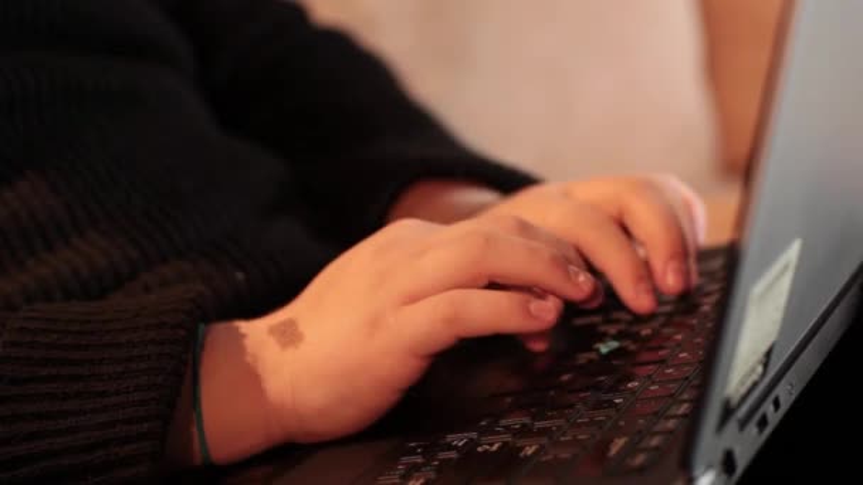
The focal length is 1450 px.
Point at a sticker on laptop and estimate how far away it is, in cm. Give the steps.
Location: (761, 324)
Endpoints: (731, 406), (795, 240)
Span in the image = √((795 − 731)² + (406 − 240)²) = 178 px
Real span ≈ 7.0 cm
Distance = focal length × real span ÷ span in the image = 1450 × 7.0 ÷ 178 = 57.0 cm
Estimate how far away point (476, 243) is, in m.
0.68
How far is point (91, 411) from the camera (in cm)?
68.8
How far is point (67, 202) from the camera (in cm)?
83.0
